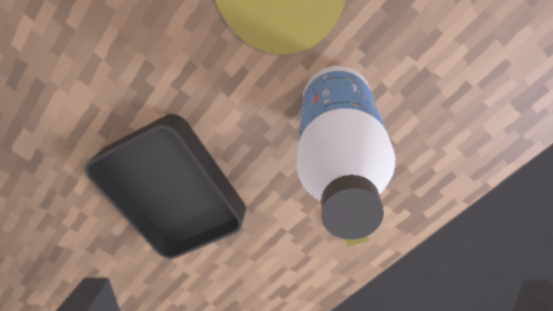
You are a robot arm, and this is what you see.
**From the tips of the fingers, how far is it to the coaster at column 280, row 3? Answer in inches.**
10.0 in.

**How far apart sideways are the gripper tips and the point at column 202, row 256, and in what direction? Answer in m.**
From here, 0.123 m left.

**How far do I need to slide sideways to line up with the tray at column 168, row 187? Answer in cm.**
Roughly 14.1 cm left.

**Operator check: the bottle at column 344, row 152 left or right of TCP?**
Should be right.

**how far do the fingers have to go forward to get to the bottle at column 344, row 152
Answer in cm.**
Close to 11.6 cm.

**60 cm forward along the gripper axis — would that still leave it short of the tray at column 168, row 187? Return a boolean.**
false

